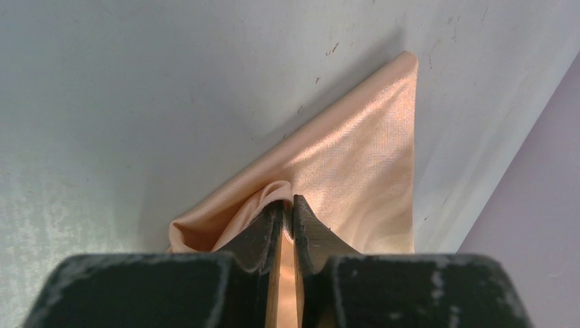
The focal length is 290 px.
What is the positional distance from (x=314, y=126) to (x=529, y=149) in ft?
2.198

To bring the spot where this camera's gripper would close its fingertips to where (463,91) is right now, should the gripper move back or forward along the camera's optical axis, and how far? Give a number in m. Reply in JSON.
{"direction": "forward", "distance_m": 0.101}

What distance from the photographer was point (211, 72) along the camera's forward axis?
0.099 meters

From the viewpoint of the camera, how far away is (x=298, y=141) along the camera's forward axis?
5.51 inches

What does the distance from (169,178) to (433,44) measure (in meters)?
0.174

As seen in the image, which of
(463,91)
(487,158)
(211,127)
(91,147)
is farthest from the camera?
(487,158)

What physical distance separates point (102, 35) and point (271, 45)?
55 mm

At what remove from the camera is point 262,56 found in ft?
0.357

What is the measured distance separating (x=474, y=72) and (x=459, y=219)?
1.165ft

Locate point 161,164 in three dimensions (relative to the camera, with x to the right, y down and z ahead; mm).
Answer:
(-46, 0, 103)

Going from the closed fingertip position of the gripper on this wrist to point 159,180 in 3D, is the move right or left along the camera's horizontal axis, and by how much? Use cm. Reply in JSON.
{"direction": "left", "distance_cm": 4.6}

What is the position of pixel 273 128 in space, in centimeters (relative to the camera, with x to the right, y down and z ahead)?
(-0.8, -1.6, 13.0)

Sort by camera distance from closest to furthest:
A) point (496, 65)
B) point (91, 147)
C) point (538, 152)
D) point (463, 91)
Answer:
point (91, 147), point (463, 91), point (496, 65), point (538, 152)

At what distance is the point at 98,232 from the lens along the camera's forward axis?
100 mm

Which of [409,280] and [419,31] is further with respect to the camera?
[419,31]

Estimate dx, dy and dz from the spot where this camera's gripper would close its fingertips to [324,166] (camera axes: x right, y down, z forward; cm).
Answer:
(2.0, -1.7, 1.2)

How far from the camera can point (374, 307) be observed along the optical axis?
30 millimetres

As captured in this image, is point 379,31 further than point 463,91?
No

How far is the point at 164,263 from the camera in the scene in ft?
0.108

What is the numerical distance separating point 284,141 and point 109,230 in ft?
0.257

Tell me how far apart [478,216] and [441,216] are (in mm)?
304

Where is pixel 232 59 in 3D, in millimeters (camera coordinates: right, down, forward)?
(-21, -37, 102)

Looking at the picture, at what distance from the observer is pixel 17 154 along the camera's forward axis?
0.075m

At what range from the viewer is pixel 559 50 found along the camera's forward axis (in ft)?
1.336

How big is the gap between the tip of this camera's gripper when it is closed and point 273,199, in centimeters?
2.0

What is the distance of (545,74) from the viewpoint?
41.9 cm

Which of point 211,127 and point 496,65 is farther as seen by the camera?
point 496,65
